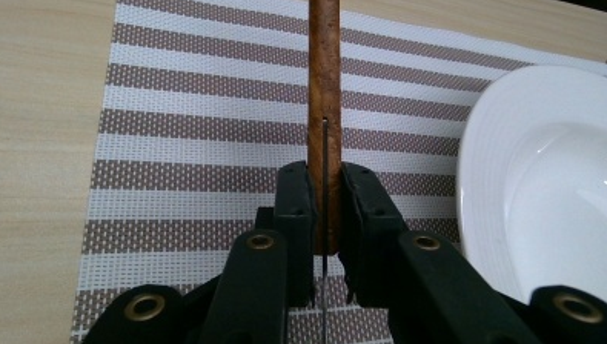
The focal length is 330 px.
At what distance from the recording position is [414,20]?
0.216 meters

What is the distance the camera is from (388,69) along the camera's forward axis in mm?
188

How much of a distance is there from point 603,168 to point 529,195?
0.056m

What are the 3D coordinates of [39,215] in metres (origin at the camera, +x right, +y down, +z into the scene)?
(-0.087, 0.014, 0.107)

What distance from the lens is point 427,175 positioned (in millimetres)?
164

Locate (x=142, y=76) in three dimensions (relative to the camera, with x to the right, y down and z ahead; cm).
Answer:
(-6.8, -4.1, 14.0)

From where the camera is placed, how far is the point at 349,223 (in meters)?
0.087

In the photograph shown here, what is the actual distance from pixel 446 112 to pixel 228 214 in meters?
0.134

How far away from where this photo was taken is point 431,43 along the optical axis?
0.211 m

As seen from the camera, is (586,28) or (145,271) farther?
(586,28)

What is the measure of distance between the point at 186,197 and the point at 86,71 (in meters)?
0.068

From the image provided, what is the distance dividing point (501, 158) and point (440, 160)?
3.2 cm

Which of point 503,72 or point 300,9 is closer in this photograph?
point 300,9

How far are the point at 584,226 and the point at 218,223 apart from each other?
7.09 inches

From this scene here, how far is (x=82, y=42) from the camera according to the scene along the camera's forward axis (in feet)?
0.453

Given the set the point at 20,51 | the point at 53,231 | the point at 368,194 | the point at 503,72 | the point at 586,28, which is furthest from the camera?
the point at 586,28

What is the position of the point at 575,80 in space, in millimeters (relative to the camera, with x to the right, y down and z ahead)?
(142, -48, 176)

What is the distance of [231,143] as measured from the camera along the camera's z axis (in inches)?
5.48

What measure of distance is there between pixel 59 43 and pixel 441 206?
18.1 centimetres

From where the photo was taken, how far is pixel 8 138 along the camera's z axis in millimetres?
114

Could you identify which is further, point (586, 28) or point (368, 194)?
point (586, 28)

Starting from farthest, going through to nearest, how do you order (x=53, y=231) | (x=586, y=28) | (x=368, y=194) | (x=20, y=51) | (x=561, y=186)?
(x=586, y=28), (x=561, y=186), (x=20, y=51), (x=53, y=231), (x=368, y=194)

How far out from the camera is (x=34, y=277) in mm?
100
